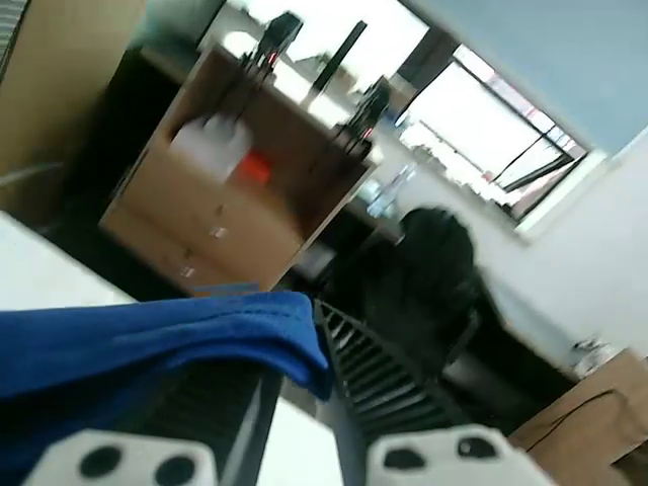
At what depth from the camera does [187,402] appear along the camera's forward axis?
0.089 meters

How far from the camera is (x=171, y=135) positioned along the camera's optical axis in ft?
5.608

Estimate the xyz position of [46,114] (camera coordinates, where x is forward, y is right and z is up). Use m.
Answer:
(1.548, -0.978, 0.435)

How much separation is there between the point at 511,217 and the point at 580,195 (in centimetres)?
35.7

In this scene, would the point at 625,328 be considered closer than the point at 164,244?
No

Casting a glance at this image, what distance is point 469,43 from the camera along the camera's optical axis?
2.330 metres

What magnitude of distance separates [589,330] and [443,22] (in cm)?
187.4

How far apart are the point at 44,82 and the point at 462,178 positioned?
1.972 m

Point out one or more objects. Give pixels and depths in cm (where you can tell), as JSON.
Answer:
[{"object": "wooden cabinet", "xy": [233, 213], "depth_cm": 164.0}, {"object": "bright window", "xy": [476, 122]}]

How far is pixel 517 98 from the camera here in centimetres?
236.6

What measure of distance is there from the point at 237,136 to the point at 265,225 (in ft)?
1.279

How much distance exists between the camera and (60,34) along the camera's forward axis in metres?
1.396

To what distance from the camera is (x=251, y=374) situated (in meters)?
0.100

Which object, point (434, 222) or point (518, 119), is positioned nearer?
point (434, 222)

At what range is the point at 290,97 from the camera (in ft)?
5.653

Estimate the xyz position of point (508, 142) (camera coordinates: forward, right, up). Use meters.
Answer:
(2.456, 0.931, 0.542)

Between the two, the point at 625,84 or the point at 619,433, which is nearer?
the point at 619,433

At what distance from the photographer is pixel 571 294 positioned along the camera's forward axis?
259.2cm
